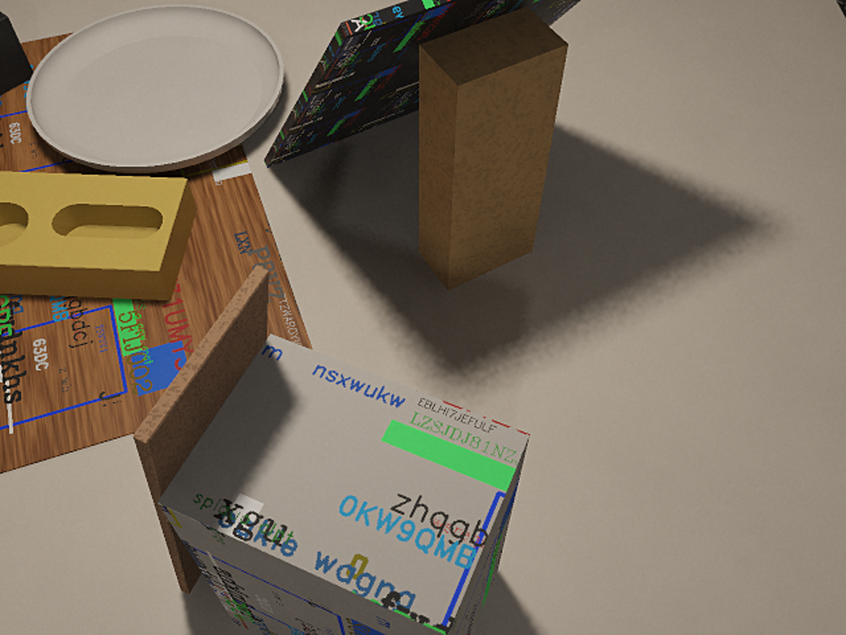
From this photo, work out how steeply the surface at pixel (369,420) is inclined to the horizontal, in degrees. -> 0
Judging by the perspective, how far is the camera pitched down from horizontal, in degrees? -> 54
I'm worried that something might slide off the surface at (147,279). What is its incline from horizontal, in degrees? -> 90
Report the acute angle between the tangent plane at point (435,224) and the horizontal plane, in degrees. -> 90
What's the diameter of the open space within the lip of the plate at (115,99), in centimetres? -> 17.4
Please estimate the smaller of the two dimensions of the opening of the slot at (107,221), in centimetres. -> 2.7
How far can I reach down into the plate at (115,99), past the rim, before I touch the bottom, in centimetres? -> 1.6
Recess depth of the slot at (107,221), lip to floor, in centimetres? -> 1.9
